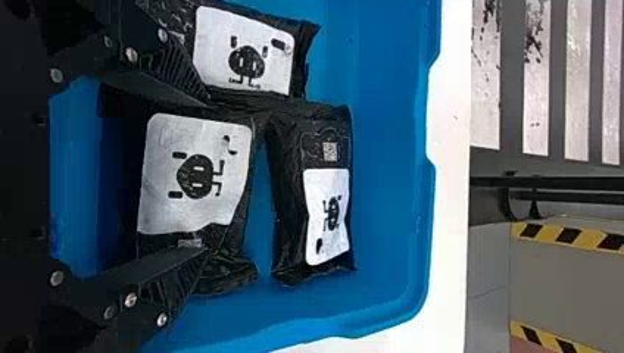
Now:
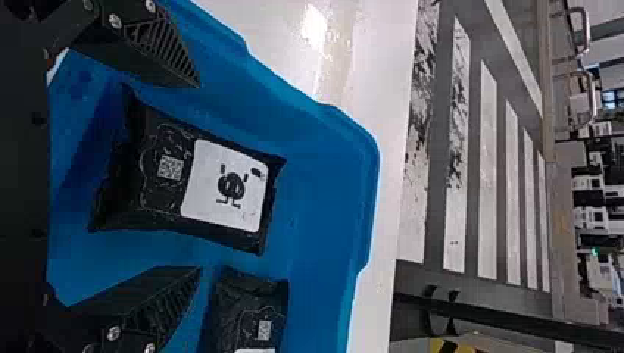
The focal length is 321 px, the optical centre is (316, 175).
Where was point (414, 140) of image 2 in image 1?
[480, 11]
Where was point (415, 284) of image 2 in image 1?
[492, 169]
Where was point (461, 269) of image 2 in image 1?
[544, 152]
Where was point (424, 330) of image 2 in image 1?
[504, 214]
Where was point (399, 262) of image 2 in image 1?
[472, 149]
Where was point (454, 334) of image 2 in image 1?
[537, 218]
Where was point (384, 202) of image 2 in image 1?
[454, 24]
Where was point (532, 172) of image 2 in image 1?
out of view
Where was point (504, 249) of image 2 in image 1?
[598, 126]
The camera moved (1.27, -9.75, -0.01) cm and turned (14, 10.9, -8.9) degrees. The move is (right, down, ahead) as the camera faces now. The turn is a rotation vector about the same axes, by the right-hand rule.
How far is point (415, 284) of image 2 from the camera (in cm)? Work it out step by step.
Match in image 1: (492, 169)
Lens distortion: small
Without the rotation = (492, 169) rotated by (-14, -10.9, 8.9) degrees = (417, 268)
Disparity in y = 268 - 284 = -16 px
Pixels from centre = 268 - 175 = 93 px
Depth = (focal length · move down - pixels from centre · move ahead) / disparity = (321 · (-9.75) - 93 · (-0.01)) / (-16) = (-3129.75 - (-0.93)) / (-16) = -3128.82 / (-16) = 195.6 cm
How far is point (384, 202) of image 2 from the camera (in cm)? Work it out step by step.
Match in image 1: (454, 24)
Lens distortion: small
Without the rotation = (454, 24) rotated by (-14, -10.9, 8.9) degrees = (392, 133)
Disparity in y = 133 - 202 = -69 px
Pixels from centre = 133 - 175 = -42 px
Depth = (focal length · move down - pixels from centre · move ahead) / disparity = (321 · (-9.75) - (-42) · (-0.01)) / (-69) = (-3129.75 - 0.42) / (-69) = -3130.17 / (-69) = 45.4 cm
